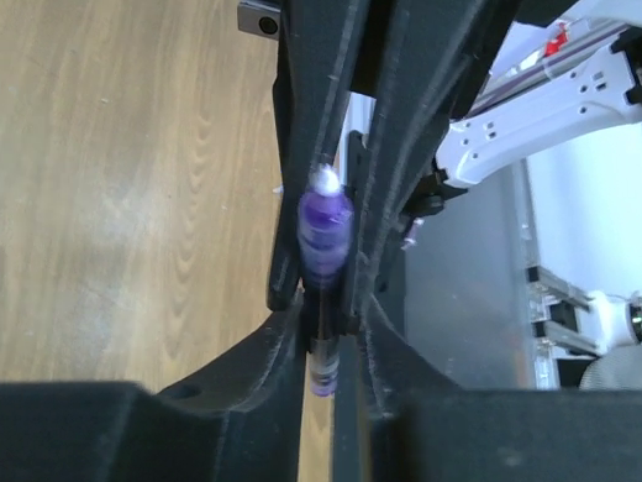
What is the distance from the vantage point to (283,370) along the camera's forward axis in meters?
0.087

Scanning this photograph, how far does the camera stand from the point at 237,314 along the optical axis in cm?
46.8

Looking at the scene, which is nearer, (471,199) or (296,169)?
(296,169)

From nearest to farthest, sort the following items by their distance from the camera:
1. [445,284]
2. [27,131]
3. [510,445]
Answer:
[510,445] → [27,131] → [445,284]

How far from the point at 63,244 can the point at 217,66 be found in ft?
0.852

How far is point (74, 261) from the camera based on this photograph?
1.255 ft

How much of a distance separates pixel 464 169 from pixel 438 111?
1.209ft

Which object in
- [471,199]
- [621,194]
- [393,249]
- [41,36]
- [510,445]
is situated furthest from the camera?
[621,194]

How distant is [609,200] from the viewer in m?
1.850

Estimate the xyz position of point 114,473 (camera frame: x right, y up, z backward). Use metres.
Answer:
(-0.013, -0.015, -0.032)

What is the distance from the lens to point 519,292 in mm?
896

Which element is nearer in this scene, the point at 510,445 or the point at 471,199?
the point at 510,445

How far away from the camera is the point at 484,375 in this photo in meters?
0.735

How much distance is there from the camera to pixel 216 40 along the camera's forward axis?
0.541m

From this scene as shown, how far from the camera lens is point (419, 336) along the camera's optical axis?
649mm

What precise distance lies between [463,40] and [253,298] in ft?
1.359

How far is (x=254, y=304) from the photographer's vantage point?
0.485m

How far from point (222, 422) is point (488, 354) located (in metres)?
0.785

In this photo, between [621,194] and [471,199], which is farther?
[621,194]

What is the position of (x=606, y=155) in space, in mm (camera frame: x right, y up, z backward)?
(1230, 369, -1990)

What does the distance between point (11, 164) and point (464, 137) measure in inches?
15.72

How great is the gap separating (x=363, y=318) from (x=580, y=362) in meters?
1.120

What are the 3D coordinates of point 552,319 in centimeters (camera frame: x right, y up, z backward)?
(48.0, -16.3, -97.1)
